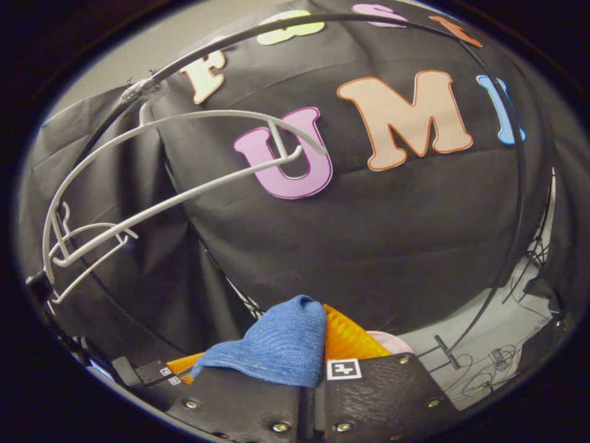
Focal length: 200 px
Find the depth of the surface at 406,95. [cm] I'd estimate 35.9 cm.
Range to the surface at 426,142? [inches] 16.2 in, roughly.
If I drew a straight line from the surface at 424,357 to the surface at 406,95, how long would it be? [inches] About 51.5 in, straight-line.
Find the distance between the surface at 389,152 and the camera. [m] Close to 0.467 m.
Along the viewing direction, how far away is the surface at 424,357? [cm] Looks like 63.4 cm.
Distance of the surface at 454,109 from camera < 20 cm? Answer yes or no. No.
